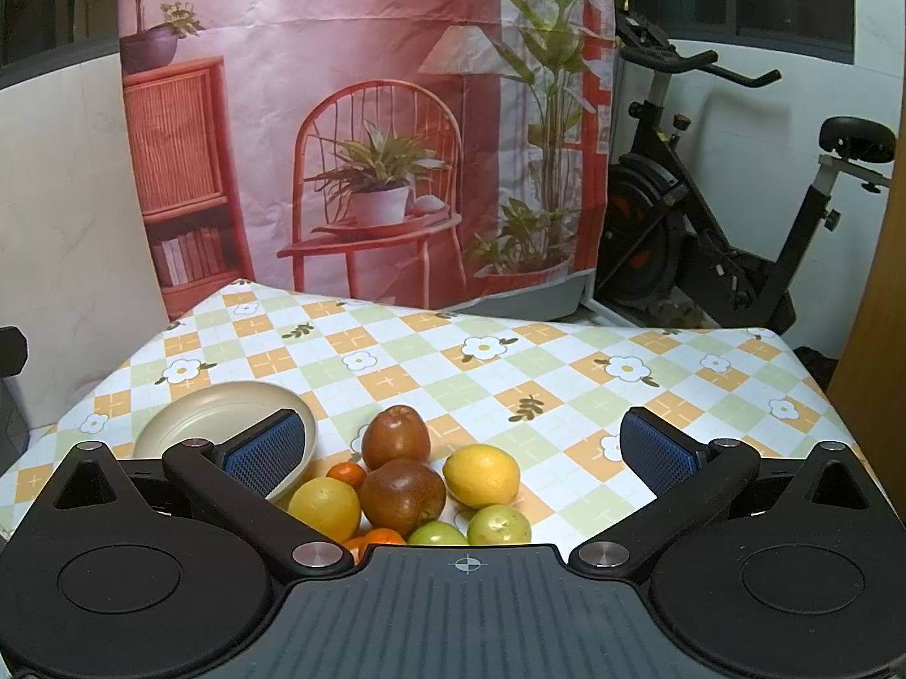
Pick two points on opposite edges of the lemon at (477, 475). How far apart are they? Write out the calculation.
Real size ≈ 5.9 cm
Opposite edges: (445, 480), (519, 470)
Size in pixels = √((519 - 445)² + (480 - 470)²) = 75 px
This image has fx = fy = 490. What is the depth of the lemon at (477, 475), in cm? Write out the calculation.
Distance = focal length × real size / size in pixels = 490 × 5.9 / 75 = 38.5 cm
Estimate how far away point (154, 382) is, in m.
0.524
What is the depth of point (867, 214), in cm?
100.0
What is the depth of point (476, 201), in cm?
122.3
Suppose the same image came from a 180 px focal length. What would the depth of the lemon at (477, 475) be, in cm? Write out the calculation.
Distance = focal length × real size / size in pixels = 180 × 5.9 / 75 = 14.2 cm
